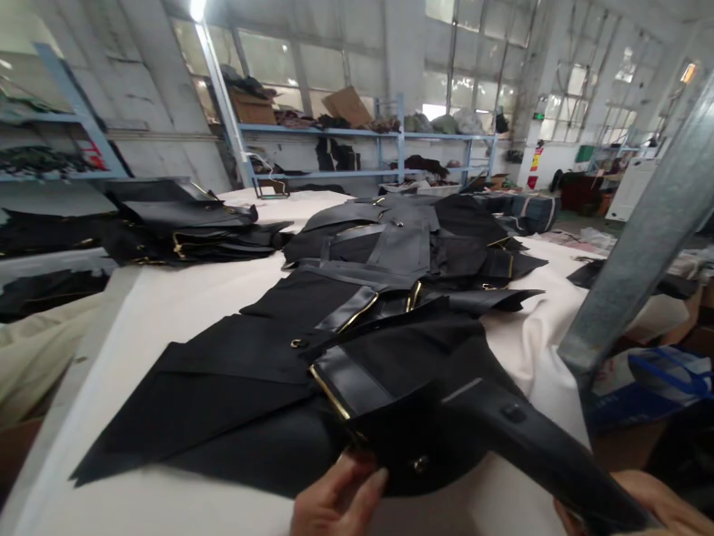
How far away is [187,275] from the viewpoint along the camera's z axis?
2.925ft

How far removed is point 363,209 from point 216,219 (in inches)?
20.75

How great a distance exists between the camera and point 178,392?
428mm

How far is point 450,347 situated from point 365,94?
15.711 ft

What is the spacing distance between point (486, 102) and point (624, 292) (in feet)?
19.377

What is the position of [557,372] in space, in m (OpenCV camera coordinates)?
(0.281, 0.196, 0.343)

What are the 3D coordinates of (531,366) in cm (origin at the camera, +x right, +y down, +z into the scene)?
(25.5, 19.3, 36.7)

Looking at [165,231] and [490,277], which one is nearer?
[490,277]

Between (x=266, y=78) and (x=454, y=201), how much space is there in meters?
3.745

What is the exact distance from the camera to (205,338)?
555 mm

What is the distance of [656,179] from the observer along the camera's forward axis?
21.9 centimetres

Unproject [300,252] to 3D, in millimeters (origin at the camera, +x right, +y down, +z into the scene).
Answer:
(-142, -53, 814)

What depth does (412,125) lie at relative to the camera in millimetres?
3584

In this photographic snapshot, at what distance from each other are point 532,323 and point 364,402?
326 millimetres

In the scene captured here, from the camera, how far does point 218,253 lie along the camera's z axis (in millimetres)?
984

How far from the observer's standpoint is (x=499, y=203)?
196.6 centimetres

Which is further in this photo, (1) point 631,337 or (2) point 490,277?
(1) point 631,337

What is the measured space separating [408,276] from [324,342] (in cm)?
26.7

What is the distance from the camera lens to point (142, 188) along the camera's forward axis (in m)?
1.047

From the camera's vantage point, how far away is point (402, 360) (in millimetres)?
347
